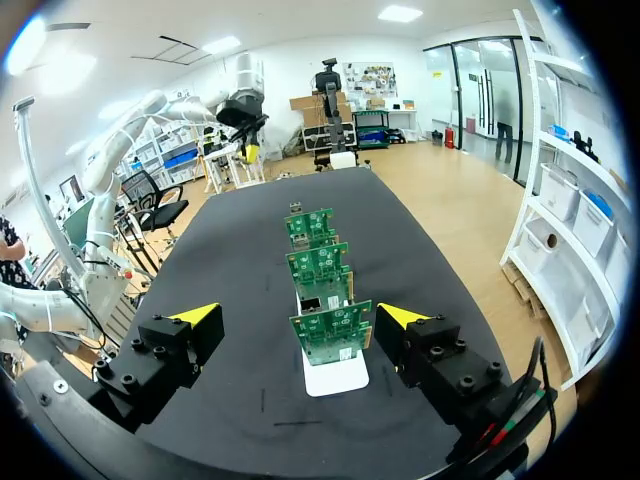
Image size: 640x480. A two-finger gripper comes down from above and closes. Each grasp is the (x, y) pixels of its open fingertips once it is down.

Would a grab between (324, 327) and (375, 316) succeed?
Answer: No

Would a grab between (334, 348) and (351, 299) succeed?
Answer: Yes

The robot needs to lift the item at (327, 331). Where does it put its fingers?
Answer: [[286, 335], [373, 304]]

